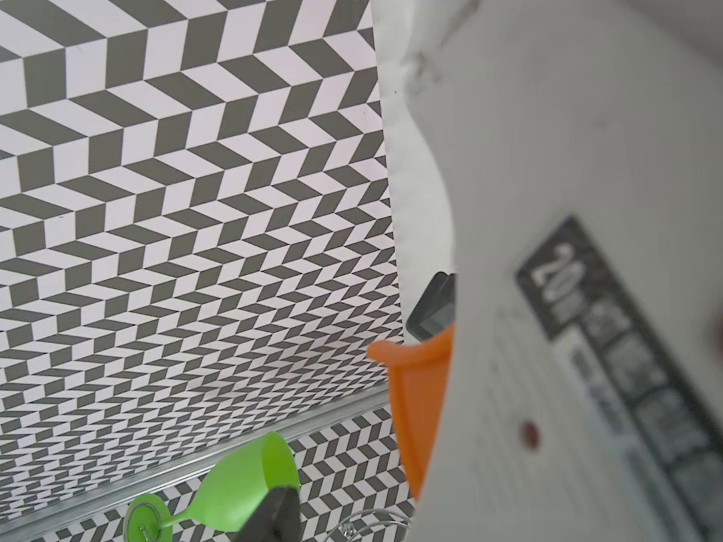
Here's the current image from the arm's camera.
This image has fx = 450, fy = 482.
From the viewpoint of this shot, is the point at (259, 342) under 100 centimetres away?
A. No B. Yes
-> B
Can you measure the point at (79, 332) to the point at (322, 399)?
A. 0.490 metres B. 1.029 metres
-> A
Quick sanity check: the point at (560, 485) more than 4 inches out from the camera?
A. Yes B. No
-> B
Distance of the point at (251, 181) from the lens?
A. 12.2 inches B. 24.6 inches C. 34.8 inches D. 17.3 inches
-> A
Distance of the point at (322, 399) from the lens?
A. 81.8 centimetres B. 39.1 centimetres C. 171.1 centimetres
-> A
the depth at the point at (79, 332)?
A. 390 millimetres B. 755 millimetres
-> A
